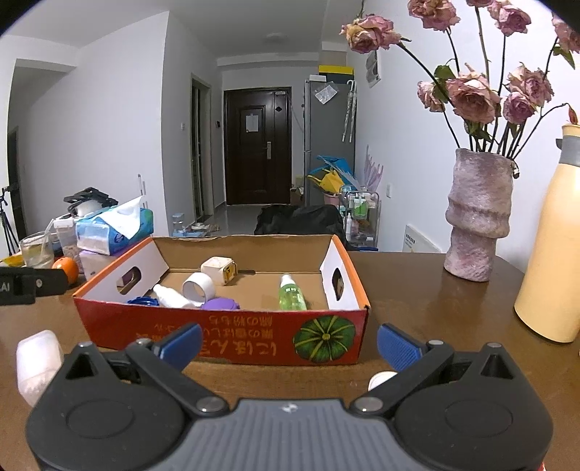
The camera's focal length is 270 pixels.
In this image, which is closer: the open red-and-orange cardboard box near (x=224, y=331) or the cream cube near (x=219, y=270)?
open red-and-orange cardboard box
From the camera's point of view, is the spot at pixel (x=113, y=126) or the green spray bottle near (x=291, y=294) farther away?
spot at pixel (x=113, y=126)
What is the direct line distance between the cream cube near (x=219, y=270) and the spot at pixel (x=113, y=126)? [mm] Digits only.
2898
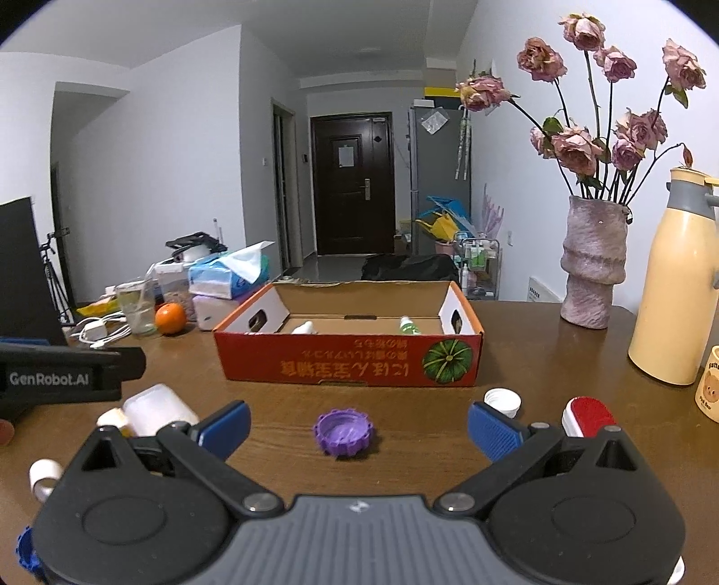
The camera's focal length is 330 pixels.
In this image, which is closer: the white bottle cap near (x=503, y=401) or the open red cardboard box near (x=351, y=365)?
white bottle cap
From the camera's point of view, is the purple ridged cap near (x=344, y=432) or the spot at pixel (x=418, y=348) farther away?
spot at pixel (x=418, y=348)
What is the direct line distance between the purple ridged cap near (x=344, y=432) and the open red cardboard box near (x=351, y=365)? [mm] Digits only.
100
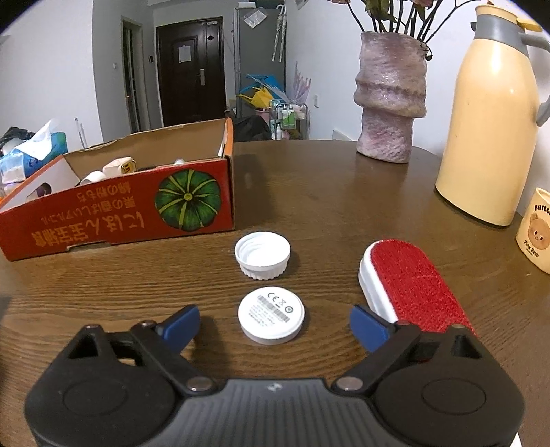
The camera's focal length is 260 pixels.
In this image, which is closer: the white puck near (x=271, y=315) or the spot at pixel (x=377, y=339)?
spot at pixel (x=377, y=339)
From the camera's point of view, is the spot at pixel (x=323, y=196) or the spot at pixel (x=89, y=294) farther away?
spot at pixel (x=323, y=196)
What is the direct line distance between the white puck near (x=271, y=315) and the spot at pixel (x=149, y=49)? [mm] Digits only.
4716
